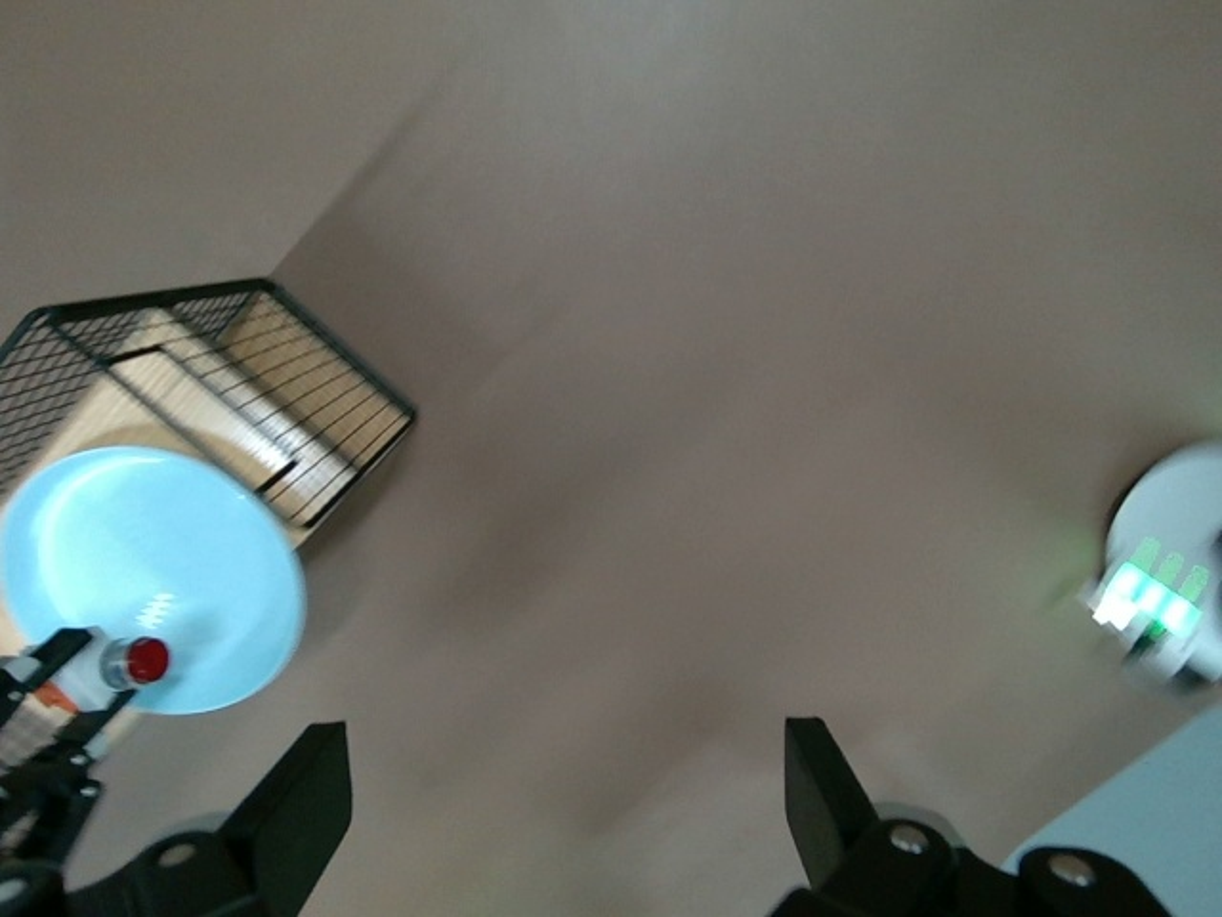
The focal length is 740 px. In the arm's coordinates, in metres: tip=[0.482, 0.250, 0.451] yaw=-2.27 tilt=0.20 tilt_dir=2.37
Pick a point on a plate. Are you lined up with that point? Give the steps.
Plate: pixel (165, 564)
Where the gripper would land: (604, 358)
Offset right in the picture: about -0.278 m
Offset up in the picture: about -0.097 m
Picture right, in the arm's axes = (cos(yaw), sin(yaw)) = (cos(-2.27), sin(-2.27)) = (-0.644, -0.765)
Picture up, in the arm's axes = (-sin(yaw), cos(yaw)) = (0.765, -0.644)
Move = offset right * picture right + offset up * picture up = -0.278 * (-0.644, -0.765) + (-0.097) * (0.765, -0.644) = (0.105, 0.275) m
Target = tip + move = (0.482, 0.250) + (0.105, 0.275) = (0.587, 0.525) m
Length of the move = sqrt(0.105^2 + 0.275^2) = 0.294 m
Lined up (within 0.02 m)? 0.294 >= 0.02, so no
